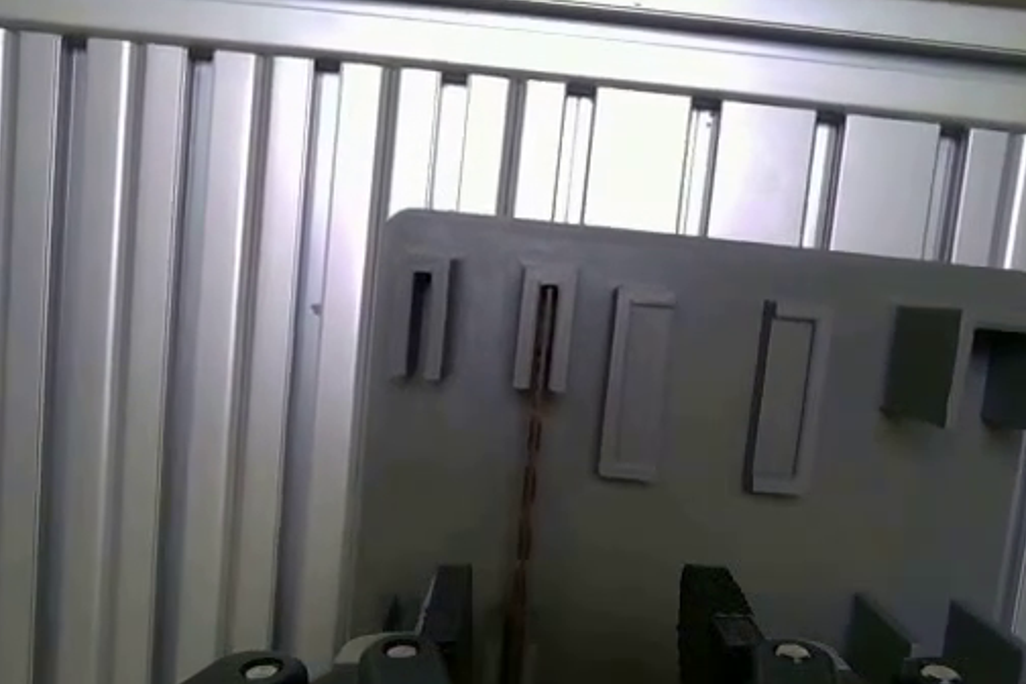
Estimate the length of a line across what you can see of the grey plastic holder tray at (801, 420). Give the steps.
Physical span ≈ 20.7 cm
Edge pixels: (361, 482), (1007, 545)
Apparent span = √((1007 − 361)² + (545 − 482)²) = 649 px
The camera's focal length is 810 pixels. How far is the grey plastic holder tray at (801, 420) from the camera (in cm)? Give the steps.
Depth = focal length × physical span / apparent span = 810 × 20.7 / 649 = 25.8 cm
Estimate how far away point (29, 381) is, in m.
0.258
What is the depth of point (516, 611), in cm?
25.1
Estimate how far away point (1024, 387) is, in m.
0.232
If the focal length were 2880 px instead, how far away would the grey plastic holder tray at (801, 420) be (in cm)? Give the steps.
Depth = focal length × physical span / apparent span = 2880 × 20.7 / 649 = 91.9 cm
